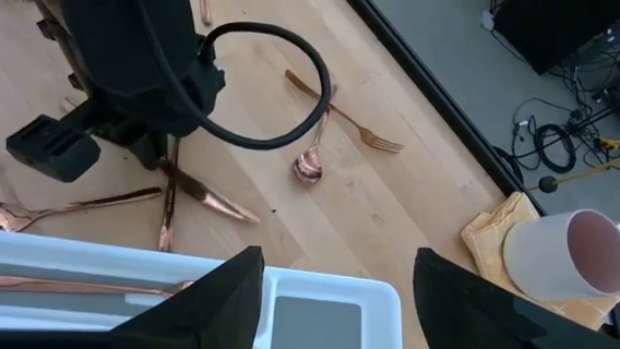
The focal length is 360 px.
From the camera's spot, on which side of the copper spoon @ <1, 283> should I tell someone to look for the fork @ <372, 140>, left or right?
Right.

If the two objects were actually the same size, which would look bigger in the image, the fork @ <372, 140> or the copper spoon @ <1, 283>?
The copper spoon.

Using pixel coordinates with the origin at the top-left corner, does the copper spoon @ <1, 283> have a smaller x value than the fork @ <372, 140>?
Yes.

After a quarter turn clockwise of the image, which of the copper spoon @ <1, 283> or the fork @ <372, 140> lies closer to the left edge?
The copper spoon.

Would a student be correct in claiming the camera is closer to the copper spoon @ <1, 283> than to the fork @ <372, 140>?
Yes.

